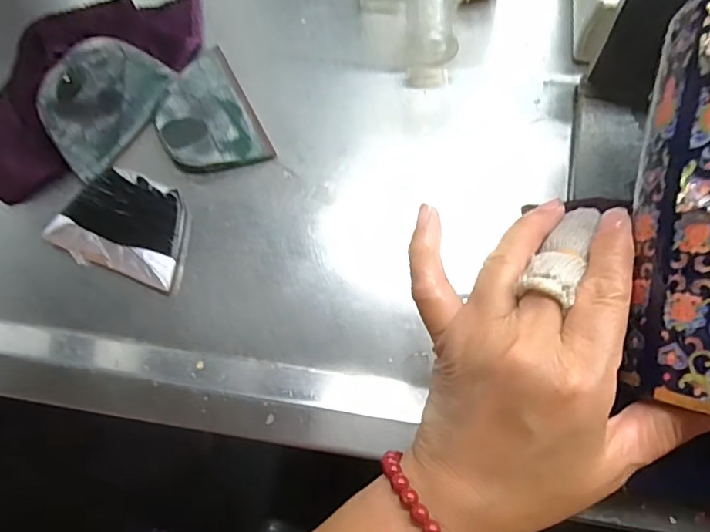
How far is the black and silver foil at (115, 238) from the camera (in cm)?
33.1
